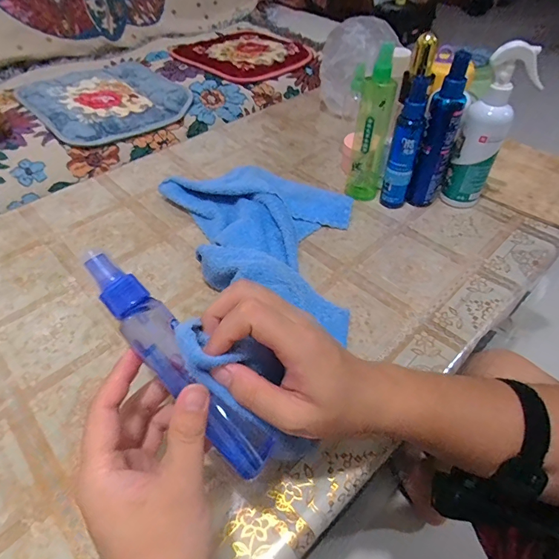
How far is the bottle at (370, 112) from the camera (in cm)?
52.7
